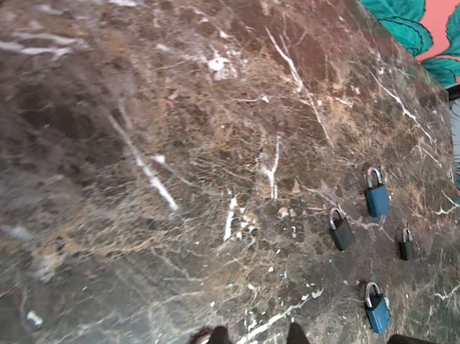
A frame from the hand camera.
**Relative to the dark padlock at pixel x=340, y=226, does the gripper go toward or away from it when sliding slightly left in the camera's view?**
away from

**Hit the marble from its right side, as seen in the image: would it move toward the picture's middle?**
no

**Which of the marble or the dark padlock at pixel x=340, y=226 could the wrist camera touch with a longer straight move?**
the dark padlock

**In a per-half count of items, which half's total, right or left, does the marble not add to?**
right

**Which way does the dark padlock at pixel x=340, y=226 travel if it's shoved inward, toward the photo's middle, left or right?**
left

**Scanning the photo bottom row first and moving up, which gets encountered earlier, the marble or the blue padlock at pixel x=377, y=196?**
the blue padlock

